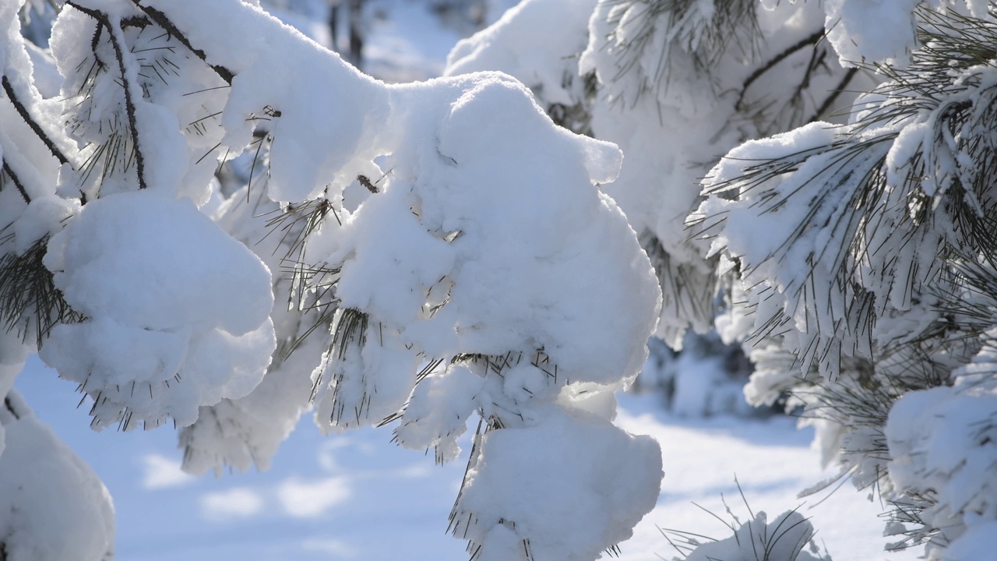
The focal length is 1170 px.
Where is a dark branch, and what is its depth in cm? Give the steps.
Location: (776, 61)
Edges: (734, 106), (822, 29)
Span in the image = sqrt((822 - 734)^2 + (106 - 29)^2) = 117 px
True span ≈ 13.0 cm
Depth = focal length * true span / span in the image = 1170 * 13.0 / 117 = 130.0 cm
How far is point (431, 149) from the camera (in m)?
0.910
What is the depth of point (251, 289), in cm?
87.3
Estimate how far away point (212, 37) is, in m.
0.904
